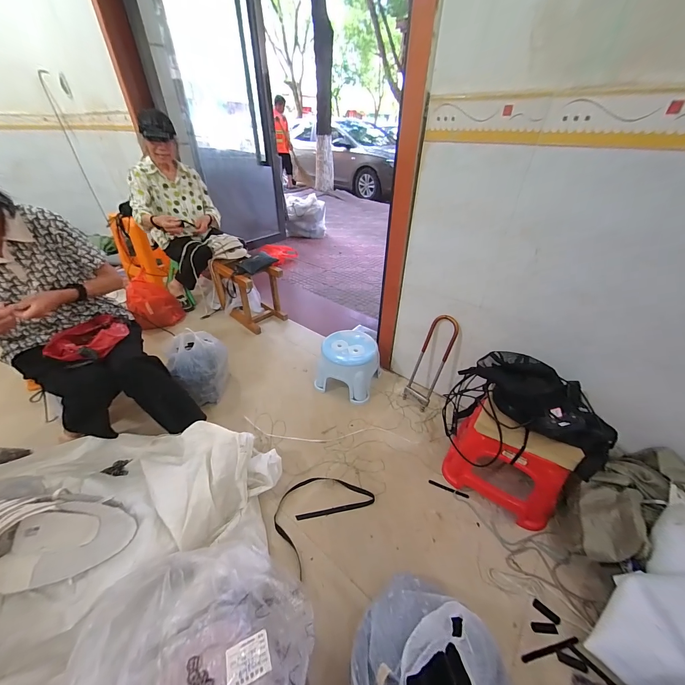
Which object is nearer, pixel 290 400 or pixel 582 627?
pixel 582 627

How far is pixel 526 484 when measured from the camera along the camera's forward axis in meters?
1.037

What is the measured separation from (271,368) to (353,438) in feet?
1.881

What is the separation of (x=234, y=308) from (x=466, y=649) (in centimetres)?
174.3

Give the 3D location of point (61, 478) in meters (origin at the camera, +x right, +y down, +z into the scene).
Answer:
(-0.797, 0.386, 0.819)

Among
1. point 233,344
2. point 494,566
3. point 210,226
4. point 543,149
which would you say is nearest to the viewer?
point 543,149

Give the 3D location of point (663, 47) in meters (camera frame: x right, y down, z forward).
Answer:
(0.596, -0.549, 0.536)

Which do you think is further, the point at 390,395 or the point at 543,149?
the point at 390,395

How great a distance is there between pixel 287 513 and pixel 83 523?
0.495 meters

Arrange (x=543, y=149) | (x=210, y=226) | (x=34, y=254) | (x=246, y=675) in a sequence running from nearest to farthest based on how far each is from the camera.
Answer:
(x=246, y=675)
(x=543, y=149)
(x=34, y=254)
(x=210, y=226)

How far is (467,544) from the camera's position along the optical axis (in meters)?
0.843

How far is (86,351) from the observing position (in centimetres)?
81.4

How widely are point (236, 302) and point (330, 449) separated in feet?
3.643

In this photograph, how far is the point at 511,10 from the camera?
63.0cm

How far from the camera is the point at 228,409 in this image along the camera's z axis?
119.9 centimetres

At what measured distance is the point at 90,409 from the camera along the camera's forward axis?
90.7 cm

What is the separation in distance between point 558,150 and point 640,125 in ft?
0.448

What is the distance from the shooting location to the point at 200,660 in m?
0.508

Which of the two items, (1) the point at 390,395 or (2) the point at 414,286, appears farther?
(1) the point at 390,395

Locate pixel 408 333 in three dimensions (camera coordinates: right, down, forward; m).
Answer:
(0.284, -0.037, 1.251)

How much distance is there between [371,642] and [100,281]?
1278 millimetres

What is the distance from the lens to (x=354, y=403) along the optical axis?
1232mm

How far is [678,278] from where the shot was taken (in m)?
0.600
